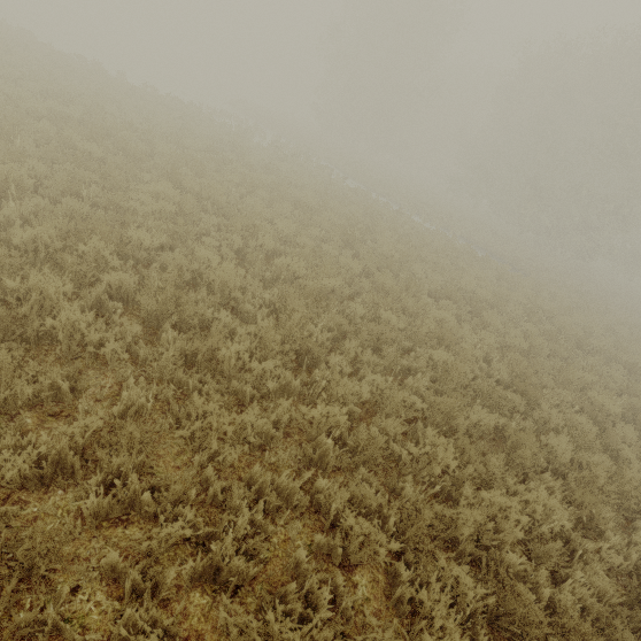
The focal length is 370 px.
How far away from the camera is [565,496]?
526 cm

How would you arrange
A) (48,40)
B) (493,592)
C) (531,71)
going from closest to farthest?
(493,592) → (48,40) → (531,71)

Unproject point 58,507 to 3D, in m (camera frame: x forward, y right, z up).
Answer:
(3.09, -2.13, -1.51)

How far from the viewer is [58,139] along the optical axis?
8.85 m

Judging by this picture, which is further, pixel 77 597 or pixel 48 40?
pixel 48 40

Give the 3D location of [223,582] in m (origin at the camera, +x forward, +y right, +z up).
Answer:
(3.04, -0.78, -2.12)

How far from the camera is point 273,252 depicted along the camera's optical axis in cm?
894

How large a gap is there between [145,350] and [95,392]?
741 mm

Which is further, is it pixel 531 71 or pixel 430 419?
pixel 531 71

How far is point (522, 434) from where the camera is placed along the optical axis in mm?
5471

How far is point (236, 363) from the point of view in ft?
15.9

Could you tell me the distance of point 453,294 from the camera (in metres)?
10.6

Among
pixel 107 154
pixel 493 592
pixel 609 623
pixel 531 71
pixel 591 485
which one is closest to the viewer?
pixel 493 592

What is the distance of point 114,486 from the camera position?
11.1ft

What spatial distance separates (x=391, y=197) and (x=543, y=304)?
15.1m

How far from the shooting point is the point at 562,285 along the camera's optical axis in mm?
20371

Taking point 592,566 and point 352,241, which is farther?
point 352,241

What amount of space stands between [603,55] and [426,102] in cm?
1561

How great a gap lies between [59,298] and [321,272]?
4811 millimetres
